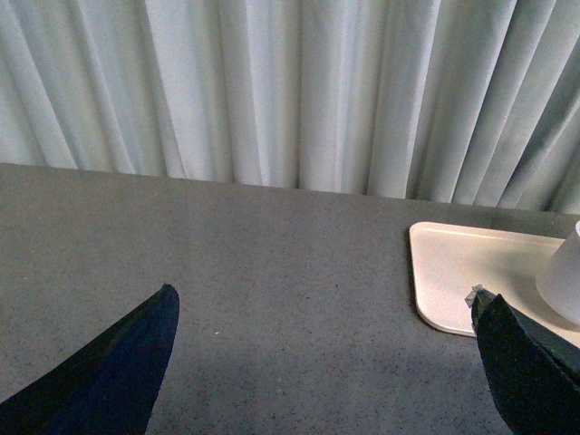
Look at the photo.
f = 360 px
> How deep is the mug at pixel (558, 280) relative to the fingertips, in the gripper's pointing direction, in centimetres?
22.2 centimetres.
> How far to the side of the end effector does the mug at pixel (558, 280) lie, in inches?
10.9 inches to the right.
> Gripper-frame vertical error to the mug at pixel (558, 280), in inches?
6.9 inches down.
